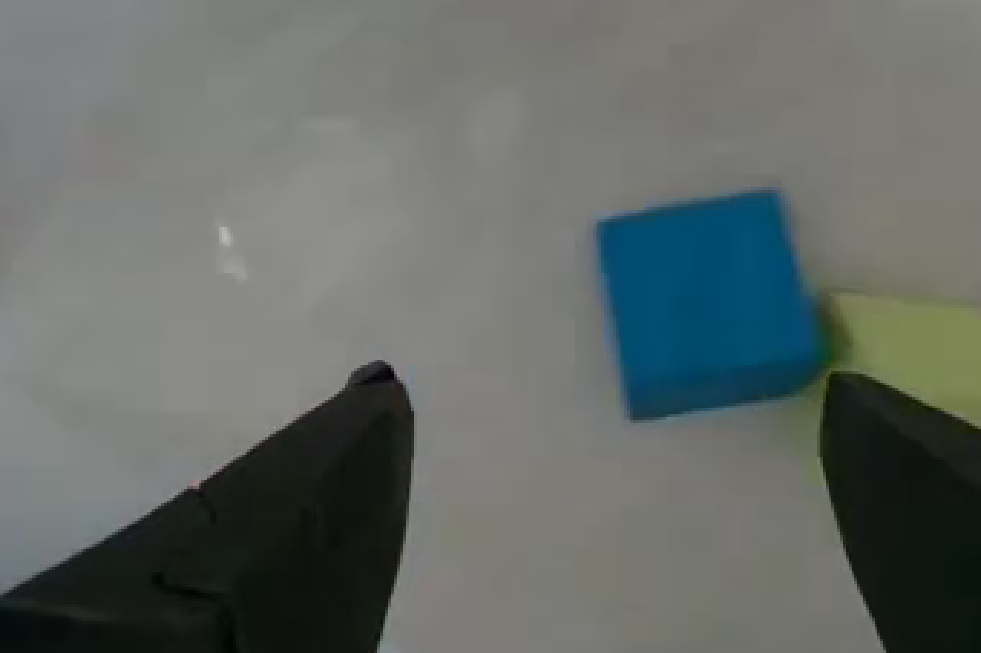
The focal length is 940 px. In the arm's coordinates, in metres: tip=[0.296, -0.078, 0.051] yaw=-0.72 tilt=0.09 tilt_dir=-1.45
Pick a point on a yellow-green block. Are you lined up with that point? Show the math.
Yellow-green block: pixel (947, 369)
Where the gripper would land: (582, 256)
Gap right in the image ≈ 0.054 m
Gap up in the image ≈ -0.013 m
Image right, in the arm's axes = (cos(yaw), sin(yaw)) = (cos(-0.72), sin(-0.72)) = (0.752, -0.659)
Image up, in the arm's axes = (-sin(yaw), cos(yaw)) = (0.659, 0.752)
Move = gap right × image right + gap up × image up = 0.054 × (0.752, -0.659) + (-0.013) × (0.659, 0.752) = (0.032, -0.045) m
Goal = tip + move = (0.296, -0.078) + (0.032, -0.045) = (0.328, -0.123) m
Length of the move = √(0.032² + (-0.045)²) = 0.055 m
Lined up (within 0.02 m)? 0.055 ≥ 0.02, so no
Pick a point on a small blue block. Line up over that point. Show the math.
Small blue block: pixel (706, 303)
Where the gripper would land: (582, 256)
Gap right in the image ≈ 0.018 m
Gap up in the image ≈ -0.003 m
Image right, in the arm's axes = (cos(yaw), sin(yaw)) = (cos(-0.72), sin(-0.72)) = (0.752, -0.659)
Image up, in the arm's axes = (-sin(yaw), cos(yaw)) = (0.659, 0.752)
Move = gap right × image right + gap up × image up = 0.018 × (0.752, -0.659) + (-0.003) × (0.659, 0.752) = (0.012, -0.014) m
Goal = tip + move = (0.296, -0.078) + (0.012, -0.014) = (0.308, -0.092) m
Length of the move = √(0.012² + (-0.014)²) = 0.018 m
Already lined up (within 0.02 m)? 0.018 < 0.02, so yes
